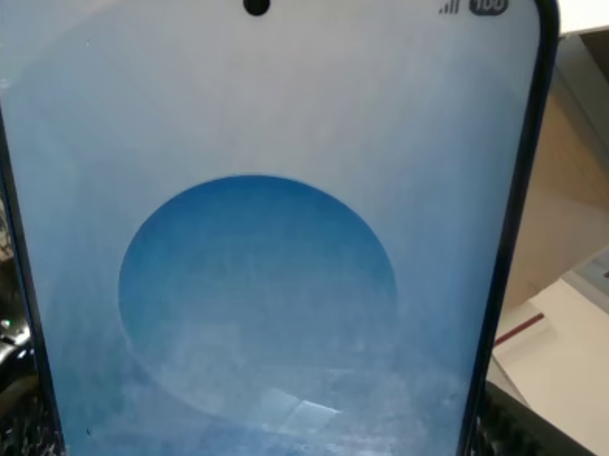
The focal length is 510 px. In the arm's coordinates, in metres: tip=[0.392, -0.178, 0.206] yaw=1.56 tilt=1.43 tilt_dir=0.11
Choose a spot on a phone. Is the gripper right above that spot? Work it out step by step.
Phone: at (265, 112)
Where the gripper would land: above the picture
Offset right in the picture ~ 0.036 m
Offset up in the picture ~ 0.013 m (as if seen from straight overhead; perspective puts the point's pixel below the landing spot)
Picture right, in the arm's axes = (cos(yaw), sin(yaw)) = (cos(1.56), sin(1.56)) = (0.011, 1.000)
Picture up, in the arm's axes = (-sin(yaw), cos(yaw)) = (-1.000, 0.011)
Move = offset right * picture right + offset up * picture up = 0.036 * (0.011, 1.000) + 0.013 * (-1.000, 0.011) = (-0.013, 0.036) m
Goal = tip + move = (0.392, -0.178) + (-0.013, 0.036) = (0.379, -0.142) m
Distance to move = sqrt((-0.013)**2 + 0.036**2) = 0.038 m
Lined up (within 0.02 m)? 0.038 >= 0.02, so no
